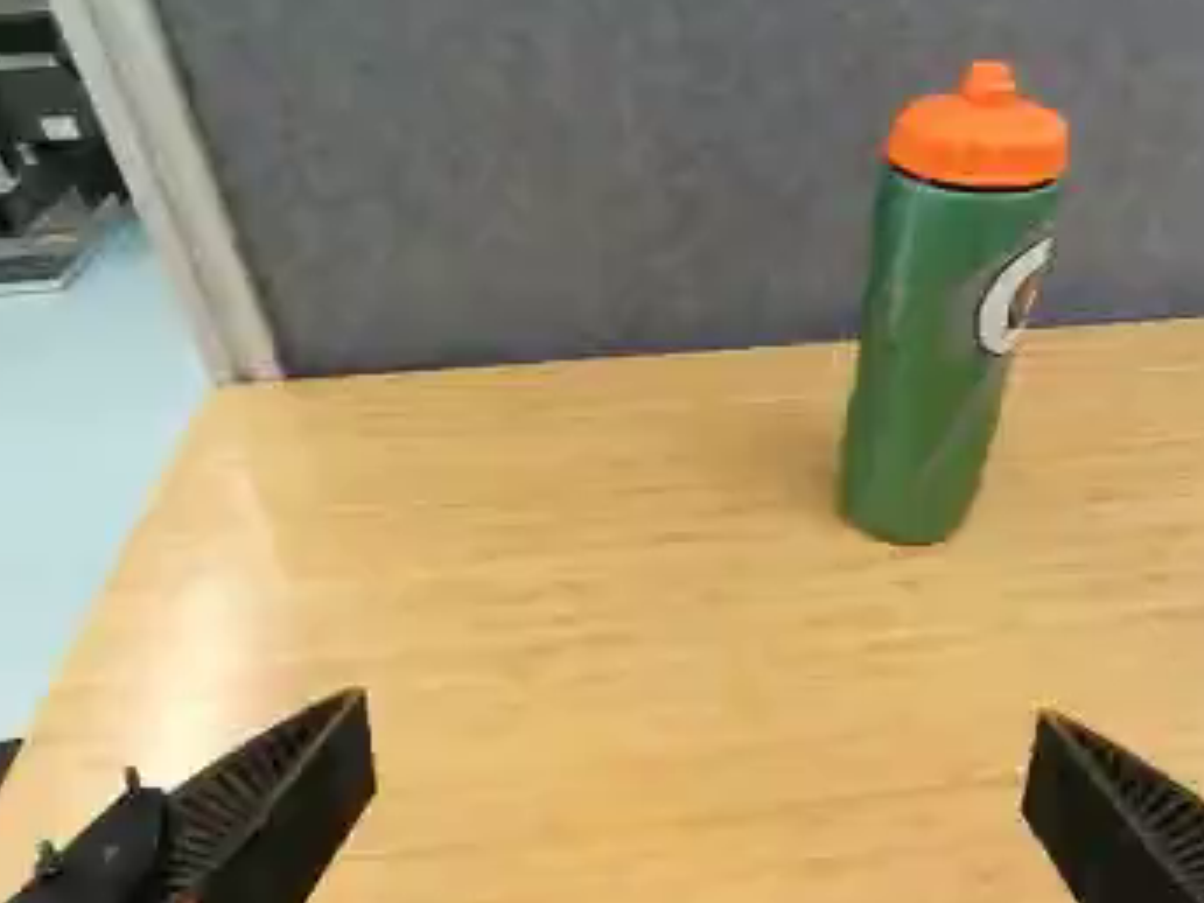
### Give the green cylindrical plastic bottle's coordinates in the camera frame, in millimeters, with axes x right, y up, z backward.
[105, 77, -366]

